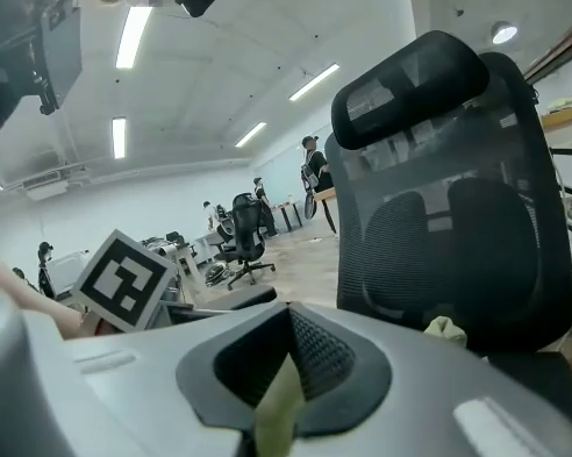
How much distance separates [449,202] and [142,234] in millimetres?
5191

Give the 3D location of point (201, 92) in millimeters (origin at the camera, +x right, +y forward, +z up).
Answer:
(-1871, 3013, 2953)

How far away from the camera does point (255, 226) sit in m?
2.099

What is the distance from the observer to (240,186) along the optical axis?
5.793m

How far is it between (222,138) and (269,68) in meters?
2.717

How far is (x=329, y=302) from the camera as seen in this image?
1.207m

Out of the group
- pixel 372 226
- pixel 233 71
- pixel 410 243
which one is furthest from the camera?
pixel 233 71

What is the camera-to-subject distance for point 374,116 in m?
0.328

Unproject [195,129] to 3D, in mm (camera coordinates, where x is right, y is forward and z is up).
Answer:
(-2617, 4305, 2817)

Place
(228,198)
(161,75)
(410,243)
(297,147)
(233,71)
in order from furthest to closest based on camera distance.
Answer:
(228,198)
(297,147)
(233,71)
(161,75)
(410,243)

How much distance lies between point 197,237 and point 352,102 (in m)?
5.114

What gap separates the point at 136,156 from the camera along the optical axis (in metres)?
3.320

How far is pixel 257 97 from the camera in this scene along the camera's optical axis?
391.1cm

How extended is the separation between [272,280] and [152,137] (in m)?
4.740

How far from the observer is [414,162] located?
0.291 m

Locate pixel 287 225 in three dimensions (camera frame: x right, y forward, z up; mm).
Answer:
(51, 5221, 101)

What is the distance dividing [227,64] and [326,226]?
3.975 m

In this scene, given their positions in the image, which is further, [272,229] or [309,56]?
[272,229]

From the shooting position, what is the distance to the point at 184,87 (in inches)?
104.50

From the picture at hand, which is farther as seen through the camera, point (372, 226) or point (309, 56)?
point (309, 56)

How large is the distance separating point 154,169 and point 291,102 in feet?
13.483

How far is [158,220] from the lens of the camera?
401.1 centimetres
